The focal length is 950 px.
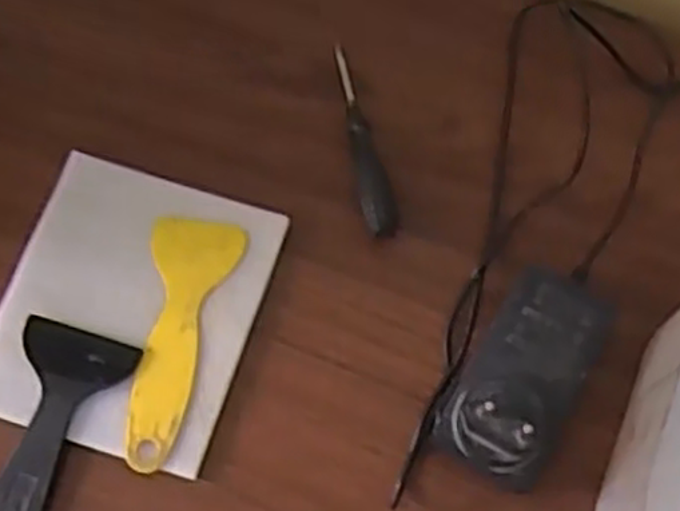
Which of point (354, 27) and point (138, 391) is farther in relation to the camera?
point (354, 27)

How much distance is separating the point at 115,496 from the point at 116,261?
4.47 inches

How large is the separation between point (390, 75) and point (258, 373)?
0.175 m

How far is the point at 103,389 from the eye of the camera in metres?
0.460

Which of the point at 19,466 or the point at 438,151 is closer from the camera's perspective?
the point at 19,466

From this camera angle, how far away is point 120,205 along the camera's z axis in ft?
1.586

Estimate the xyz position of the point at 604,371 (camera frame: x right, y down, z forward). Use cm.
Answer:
(12.9, 5.7, 45.8)

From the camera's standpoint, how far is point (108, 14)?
527 millimetres

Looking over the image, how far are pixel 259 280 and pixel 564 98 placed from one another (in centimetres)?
18.5

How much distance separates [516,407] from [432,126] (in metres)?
0.165

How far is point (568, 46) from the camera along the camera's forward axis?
1.625 ft

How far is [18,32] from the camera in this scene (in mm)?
521

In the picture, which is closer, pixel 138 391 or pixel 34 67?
pixel 138 391

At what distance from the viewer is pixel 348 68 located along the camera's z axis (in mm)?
511

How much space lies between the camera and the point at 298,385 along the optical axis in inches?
18.36

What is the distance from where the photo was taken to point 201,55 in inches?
20.31

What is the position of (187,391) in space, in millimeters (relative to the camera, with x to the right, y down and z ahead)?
(-74, 66, 462)

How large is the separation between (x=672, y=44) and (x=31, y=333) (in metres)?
0.360

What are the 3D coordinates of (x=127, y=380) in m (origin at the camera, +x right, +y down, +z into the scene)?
(-0.102, 0.060, 0.462)

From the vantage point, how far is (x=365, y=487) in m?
0.450

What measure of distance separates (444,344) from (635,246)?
0.367 ft
